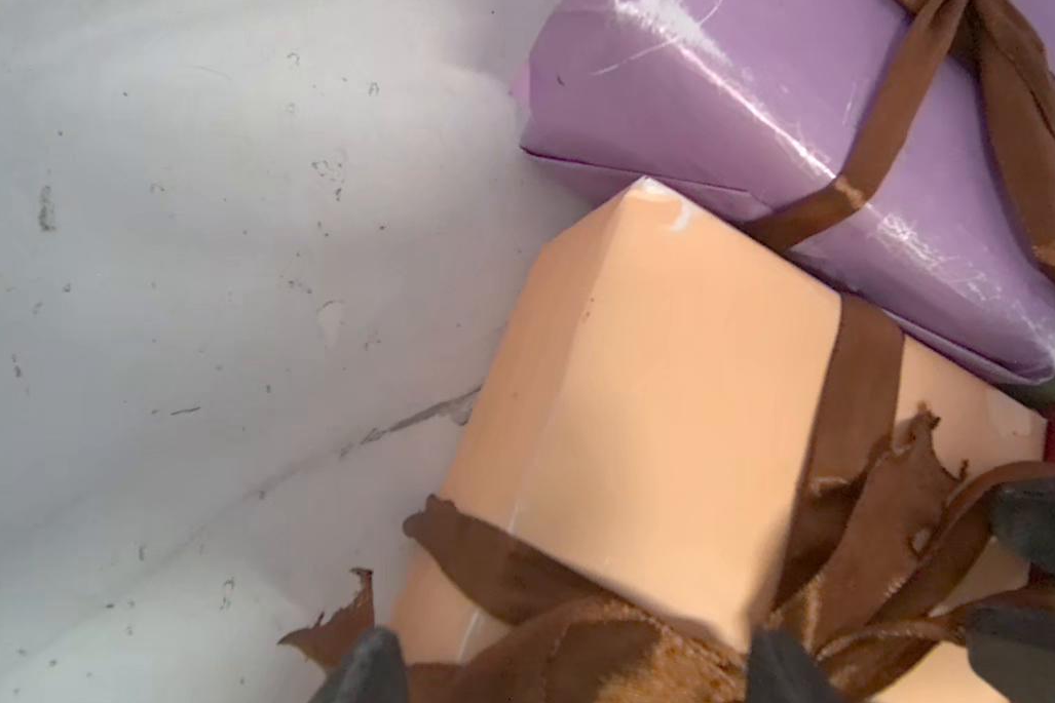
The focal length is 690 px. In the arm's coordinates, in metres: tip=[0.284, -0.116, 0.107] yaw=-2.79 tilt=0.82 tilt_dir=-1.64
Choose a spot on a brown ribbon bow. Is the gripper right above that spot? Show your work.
Brown ribbon bow: at (578, 693)
Spot straight below the gripper: (543, 639)
Gap right in the image ≈ 0.007 m
Gap up in the image ≈ -0.008 m
Image right, in the arm's axes = (cos(yaw), sin(yaw)) = (cos(-2.79), sin(-2.79)) = (-0.939, -0.344)
Image up, in the arm's axes = (-sin(yaw), cos(yaw)) = (0.344, -0.939)
Move = gap right * image right + gap up * image up = 0.007 * (-0.939, -0.344) + (-0.008) * (0.344, -0.939) = (-0.009, 0.005) m
Target = tip + move = (0.284, -0.116) + (-0.009, 0.005) = (0.275, -0.111) m
Distance to move = sqrt((-0.009)^2 + 0.005^2) = 0.010 m
Lined up (within 0.02 m)? 0.010 < 0.02, so yes
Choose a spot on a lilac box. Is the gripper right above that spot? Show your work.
Lilac box: at (770, 98)
Spot straight below the gripper: (543, 639)
Gap right in the image ≈ 0.045 m
Gap up in the image ≈ 0.093 m
Image right, in the arm's axes = (cos(yaw), sin(yaw)) = (cos(-2.79), sin(-2.79)) = (-0.939, -0.344)
Image up, in the arm's axes = (-sin(yaw), cos(yaw)) = (0.344, -0.939)
Move = gap right * image right + gap up * image up = 0.045 * (-0.939, -0.344) + 0.093 * (0.344, -0.939) = (-0.010, -0.103) m
Target = tip + move = (0.284, -0.116) + (-0.010, -0.103) = (0.274, -0.219) m
Distance to move = sqrt((-0.010)^2 + (-0.103)^2) = 0.103 m
Lined up (within 0.02 m)? 0.103 >= 0.02, so no
